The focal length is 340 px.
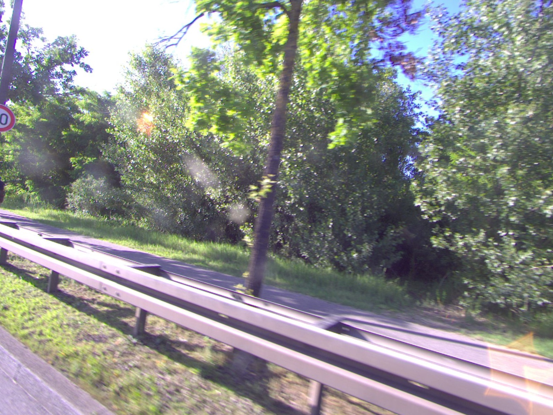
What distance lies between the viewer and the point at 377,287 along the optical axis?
22.9ft

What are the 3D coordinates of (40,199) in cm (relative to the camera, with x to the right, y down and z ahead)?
(-1865, -62, 2717)

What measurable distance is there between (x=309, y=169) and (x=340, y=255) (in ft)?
8.86

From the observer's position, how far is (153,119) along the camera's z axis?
1246cm

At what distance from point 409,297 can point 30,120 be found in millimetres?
28207

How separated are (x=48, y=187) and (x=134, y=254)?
89.4ft

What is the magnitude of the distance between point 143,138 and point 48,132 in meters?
19.1

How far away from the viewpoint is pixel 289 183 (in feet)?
29.0

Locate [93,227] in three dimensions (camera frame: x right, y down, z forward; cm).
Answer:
(-755, 80, 1411)

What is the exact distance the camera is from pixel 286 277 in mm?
7800

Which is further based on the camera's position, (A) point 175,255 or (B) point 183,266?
(A) point 175,255

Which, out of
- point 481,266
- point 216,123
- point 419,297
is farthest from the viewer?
point 419,297

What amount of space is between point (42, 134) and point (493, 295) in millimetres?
30605

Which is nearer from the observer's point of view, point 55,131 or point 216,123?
point 216,123

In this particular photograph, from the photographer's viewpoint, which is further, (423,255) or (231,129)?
(423,255)

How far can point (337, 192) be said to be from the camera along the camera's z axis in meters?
9.29

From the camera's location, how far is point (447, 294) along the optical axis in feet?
25.1

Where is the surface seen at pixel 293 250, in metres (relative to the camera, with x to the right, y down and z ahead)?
(0.54, 1.30, 10.66)

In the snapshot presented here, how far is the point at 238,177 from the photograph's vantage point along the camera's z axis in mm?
12590

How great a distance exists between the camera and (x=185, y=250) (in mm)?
10260

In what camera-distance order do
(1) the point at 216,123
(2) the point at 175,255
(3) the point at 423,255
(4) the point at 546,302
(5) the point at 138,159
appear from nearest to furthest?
(1) the point at 216,123 → (4) the point at 546,302 → (2) the point at 175,255 → (3) the point at 423,255 → (5) the point at 138,159

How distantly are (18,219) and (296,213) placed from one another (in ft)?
45.3

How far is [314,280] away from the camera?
24.5ft
